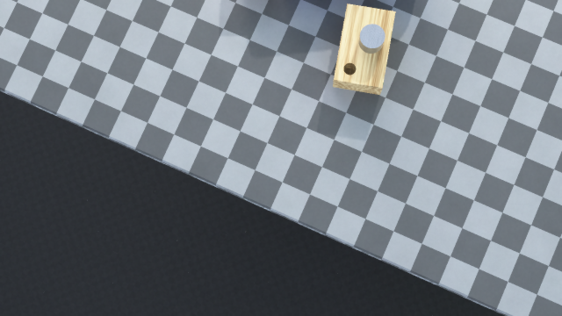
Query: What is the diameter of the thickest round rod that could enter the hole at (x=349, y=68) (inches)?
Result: 0.4in
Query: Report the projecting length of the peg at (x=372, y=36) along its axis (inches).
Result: 0.7in
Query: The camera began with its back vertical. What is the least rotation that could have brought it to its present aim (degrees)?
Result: 82°
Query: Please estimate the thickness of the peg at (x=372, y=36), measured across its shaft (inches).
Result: 0.9in
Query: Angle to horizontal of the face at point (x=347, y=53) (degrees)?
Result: 0°
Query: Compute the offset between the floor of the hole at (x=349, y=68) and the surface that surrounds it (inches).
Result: 0.8in
